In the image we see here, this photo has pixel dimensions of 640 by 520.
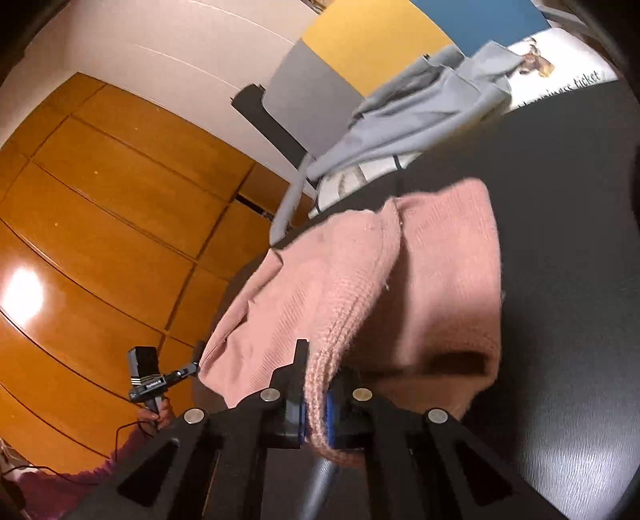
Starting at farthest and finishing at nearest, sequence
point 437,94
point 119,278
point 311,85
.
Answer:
point 119,278 > point 311,85 > point 437,94

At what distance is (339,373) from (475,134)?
31.6 cm

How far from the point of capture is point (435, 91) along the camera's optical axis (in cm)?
43.9

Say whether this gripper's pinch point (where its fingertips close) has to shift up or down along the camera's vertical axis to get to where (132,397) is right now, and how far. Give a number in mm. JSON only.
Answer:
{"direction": "down", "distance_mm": 194}

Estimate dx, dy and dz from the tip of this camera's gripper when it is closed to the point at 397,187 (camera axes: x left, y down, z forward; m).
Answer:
(-0.116, -0.166, 0.188)

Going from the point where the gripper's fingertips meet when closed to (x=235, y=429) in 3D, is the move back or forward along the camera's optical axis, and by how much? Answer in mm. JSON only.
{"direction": "back", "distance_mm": 69}

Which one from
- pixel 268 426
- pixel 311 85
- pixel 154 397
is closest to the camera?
pixel 268 426

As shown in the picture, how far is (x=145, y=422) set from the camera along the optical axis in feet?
1.163

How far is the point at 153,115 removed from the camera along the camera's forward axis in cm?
104.3

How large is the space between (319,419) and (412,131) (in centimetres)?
62.2

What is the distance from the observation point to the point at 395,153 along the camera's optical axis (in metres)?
0.541

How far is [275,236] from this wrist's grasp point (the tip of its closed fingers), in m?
0.731

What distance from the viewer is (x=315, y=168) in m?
0.856

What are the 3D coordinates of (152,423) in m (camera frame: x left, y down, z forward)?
(0.328, 0.293, 0.356)

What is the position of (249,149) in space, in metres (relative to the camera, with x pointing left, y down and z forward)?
(0.417, -0.833, 1.392)

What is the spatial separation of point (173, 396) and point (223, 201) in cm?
104.8

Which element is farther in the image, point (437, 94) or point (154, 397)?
point (437, 94)

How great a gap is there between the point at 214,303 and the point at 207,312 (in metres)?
0.060

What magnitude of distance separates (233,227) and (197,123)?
77.5 centimetres

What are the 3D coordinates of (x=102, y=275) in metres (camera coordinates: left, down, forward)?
(0.974, -0.018, 0.825)

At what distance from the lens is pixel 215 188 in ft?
4.149

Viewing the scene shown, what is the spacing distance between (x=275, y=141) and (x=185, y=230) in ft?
2.091

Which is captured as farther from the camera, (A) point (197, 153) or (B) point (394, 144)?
(A) point (197, 153)

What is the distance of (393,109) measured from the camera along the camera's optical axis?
534mm

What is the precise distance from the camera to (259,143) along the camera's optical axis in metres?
1.329

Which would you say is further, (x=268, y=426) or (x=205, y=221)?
(x=205, y=221)

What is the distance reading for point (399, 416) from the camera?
66 mm
